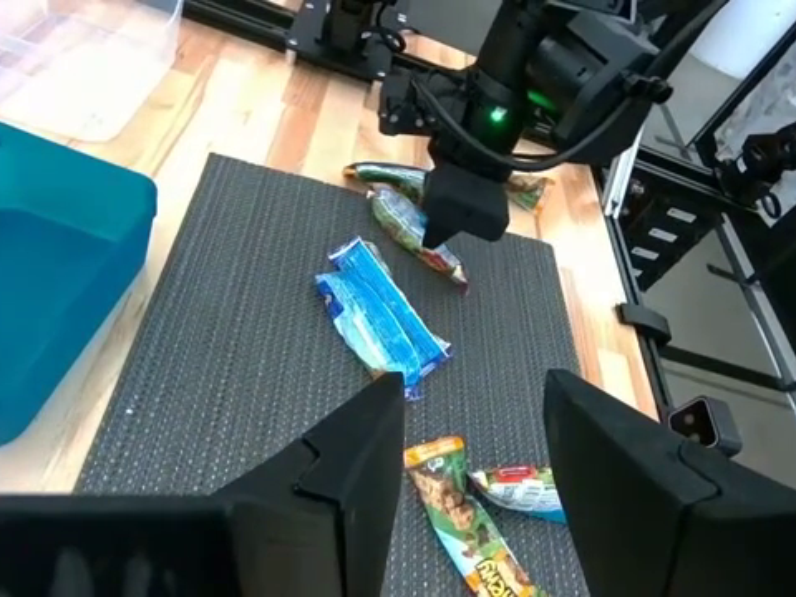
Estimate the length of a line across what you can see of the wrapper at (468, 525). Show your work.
Physical size ≈ 3.6 cm
Edges: (441, 540), (488, 515)
Apparent size = √((488 - 441)² + (540 - 515)²) = 53 px
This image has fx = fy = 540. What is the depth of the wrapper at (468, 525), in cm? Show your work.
Depth = focal length · physical size / apparent size = 540 · 3.6 / 53 = 36.7 cm
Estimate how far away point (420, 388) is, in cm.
41.6
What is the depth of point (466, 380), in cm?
43.8
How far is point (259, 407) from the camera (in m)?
0.363
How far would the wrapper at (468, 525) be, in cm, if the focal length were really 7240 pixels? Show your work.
Depth = focal length · physical size / apparent size = 7240 · 3.6 / 53 = 491.8 cm
